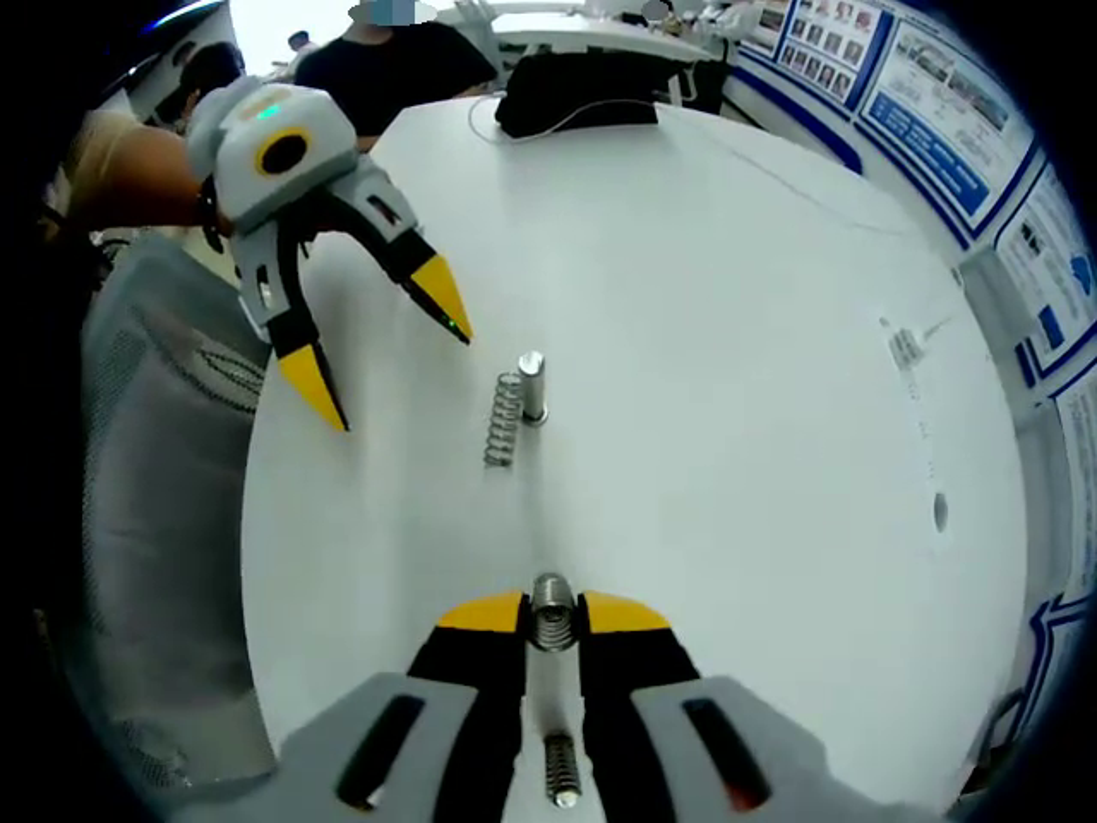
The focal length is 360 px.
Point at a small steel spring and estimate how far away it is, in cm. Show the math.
Position in the image: (501, 444)
Edges: (497, 465), (512, 372)
Apparent span = sqrt((512 - 497)^2 + (465 - 372)^2) = 94 px
Real span ≈ 5.4 cm
Depth = focal length * real span / apparent span = 360 * 5.4 / 94 = 20.7 cm
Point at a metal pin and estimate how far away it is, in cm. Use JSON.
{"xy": [532, 364], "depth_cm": 15.4}
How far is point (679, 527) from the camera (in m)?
0.19
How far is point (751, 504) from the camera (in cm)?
19.4
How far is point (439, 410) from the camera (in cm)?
20.7
